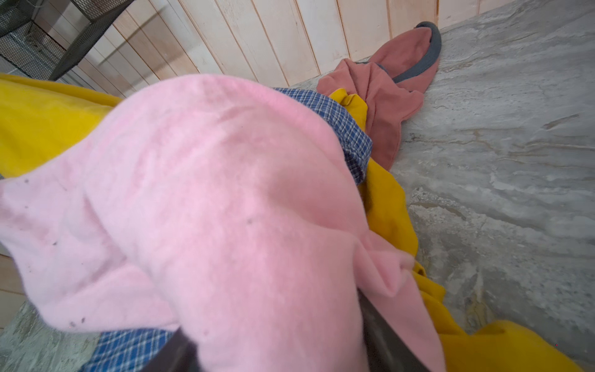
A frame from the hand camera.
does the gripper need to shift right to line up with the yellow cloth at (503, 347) Yes.
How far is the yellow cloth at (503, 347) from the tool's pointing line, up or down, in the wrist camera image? Down: 1.2 inches.
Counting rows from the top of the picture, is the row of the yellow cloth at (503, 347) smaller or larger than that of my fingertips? Larger.
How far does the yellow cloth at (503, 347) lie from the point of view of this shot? About 4.2 inches.
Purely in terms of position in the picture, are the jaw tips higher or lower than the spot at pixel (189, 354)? Higher.
